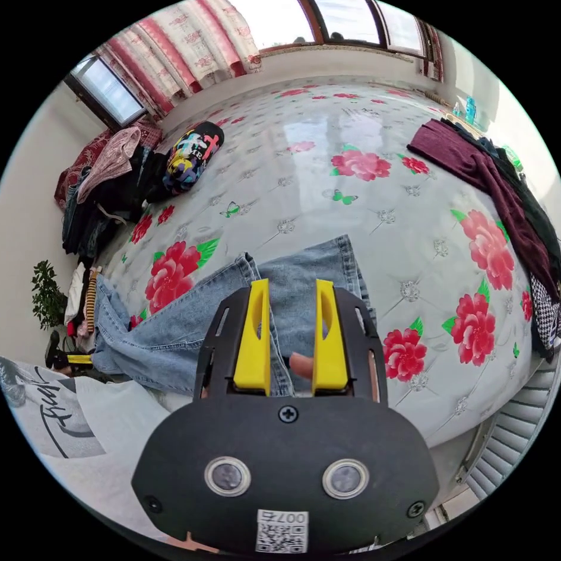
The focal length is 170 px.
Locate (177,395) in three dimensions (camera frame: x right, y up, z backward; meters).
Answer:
(-0.234, -0.258, -0.280)

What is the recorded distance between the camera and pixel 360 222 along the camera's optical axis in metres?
0.30

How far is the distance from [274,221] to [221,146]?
58.8 cm

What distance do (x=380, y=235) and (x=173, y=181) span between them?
0.65 metres

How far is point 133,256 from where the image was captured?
50.2 cm

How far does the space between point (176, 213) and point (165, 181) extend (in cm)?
14.2

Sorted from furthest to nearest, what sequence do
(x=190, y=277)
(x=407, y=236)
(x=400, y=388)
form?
(x=190, y=277) > (x=407, y=236) > (x=400, y=388)

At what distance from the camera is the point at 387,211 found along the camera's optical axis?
0.29 meters

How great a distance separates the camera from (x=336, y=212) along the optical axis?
1.047ft

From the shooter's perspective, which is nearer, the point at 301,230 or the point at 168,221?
the point at 301,230

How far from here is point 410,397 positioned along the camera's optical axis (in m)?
0.17

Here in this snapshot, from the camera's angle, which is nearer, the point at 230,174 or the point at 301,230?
the point at 301,230

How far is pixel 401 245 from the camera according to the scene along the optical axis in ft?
0.86

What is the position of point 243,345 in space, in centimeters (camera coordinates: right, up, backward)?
(-1.8, -3.0, -7.3)

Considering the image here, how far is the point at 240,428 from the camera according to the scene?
0.04m

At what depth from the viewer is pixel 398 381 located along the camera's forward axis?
0.20 m

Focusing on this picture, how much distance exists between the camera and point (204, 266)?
363 millimetres

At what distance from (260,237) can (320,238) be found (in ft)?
0.41

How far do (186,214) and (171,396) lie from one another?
518 mm

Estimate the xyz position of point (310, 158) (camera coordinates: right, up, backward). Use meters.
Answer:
(0.084, 0.349, -0.402)

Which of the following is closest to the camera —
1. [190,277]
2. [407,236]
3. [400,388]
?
[400,388]

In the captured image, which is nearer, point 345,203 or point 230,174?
point 345,203

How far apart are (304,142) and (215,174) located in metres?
0.32
